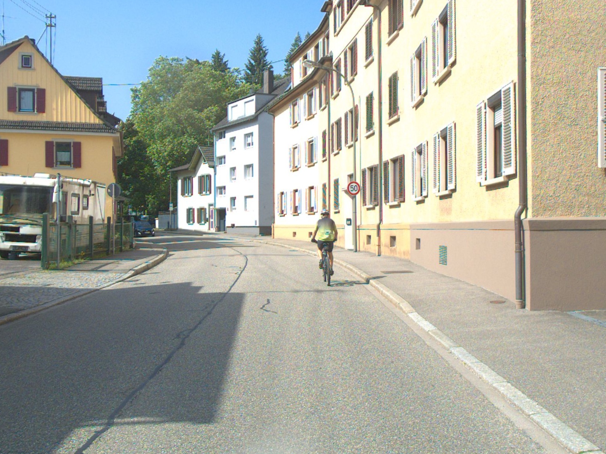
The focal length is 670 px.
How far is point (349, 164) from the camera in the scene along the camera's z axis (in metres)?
31.6

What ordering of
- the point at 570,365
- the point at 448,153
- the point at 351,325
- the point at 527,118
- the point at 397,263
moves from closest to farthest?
the point at 570,365, the point at 351,325, the point at 527,118, the point at 448,153, the point at 397,263

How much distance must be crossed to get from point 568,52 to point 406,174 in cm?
1189

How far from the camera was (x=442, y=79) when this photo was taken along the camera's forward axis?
1693 cm

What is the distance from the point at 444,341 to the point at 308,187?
33487mm

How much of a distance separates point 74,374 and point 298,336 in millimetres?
3076

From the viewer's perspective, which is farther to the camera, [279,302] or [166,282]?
[166,282]

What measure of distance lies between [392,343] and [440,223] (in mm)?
9411

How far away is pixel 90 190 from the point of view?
29581 mm

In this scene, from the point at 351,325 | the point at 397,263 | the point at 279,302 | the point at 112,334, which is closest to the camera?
the point at 112,334

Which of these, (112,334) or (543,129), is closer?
(112,334)

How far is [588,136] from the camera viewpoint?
35.0 ft

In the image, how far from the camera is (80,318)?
11646 mm

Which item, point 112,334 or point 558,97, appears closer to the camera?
point 112,334

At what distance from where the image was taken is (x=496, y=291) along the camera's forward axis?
488 inches

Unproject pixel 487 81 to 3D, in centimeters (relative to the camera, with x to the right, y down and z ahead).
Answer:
(362, -272, 1305)

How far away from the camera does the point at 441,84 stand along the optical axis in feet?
57.2

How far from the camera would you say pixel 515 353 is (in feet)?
25.4

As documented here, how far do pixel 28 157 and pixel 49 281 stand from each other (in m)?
18.3

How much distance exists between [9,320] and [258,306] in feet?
14.1

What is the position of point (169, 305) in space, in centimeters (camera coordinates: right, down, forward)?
(-256, 143, 1273)

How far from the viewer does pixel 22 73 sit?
113 feet

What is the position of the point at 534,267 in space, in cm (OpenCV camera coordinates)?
(365, 62, 1057)
